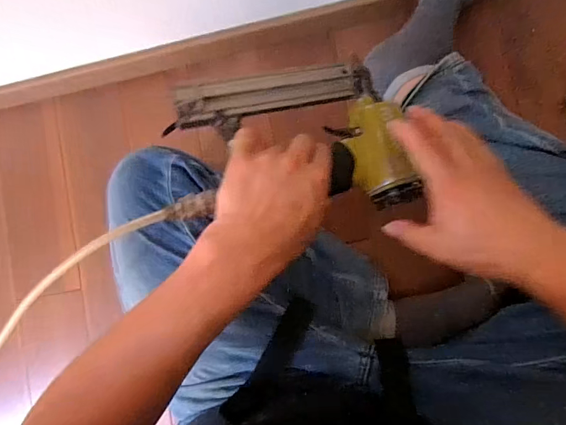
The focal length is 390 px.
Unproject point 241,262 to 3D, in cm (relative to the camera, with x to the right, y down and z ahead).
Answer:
(-3.1, 3.8, 30.6)

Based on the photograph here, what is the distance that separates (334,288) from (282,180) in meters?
0.265

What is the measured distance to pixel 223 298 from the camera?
30.3cm

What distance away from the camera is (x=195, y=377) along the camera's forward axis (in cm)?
46.4

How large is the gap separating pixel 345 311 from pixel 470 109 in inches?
12.20

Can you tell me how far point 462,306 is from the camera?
502mm

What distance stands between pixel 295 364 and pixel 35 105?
0.654 metres

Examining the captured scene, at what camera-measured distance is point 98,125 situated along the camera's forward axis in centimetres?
71.1

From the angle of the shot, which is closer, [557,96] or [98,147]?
[557,96]

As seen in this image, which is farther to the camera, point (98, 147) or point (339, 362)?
point (98, 147)

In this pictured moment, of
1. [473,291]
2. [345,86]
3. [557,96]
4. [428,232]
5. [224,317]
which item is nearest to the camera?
[224,317]

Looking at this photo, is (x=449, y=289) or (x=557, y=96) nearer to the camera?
(x=449, y=289)

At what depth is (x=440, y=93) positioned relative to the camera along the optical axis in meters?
0.495

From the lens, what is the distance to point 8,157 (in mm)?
754

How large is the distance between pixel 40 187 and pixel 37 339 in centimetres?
26.7

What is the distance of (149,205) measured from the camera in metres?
0.485

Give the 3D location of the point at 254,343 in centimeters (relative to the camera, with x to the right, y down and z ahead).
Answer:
(-3.3, 15.4, 46.8)

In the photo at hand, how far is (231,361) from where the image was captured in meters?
0.467

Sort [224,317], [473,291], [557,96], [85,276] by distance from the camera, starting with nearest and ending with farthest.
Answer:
[224,317], [473,291], [557,96], [85,276]

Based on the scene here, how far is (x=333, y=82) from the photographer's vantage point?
41.7 cm

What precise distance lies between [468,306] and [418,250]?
0.692 ft

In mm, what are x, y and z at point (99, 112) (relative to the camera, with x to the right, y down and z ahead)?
(-324, -177, 714)

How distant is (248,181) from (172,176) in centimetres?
19.5
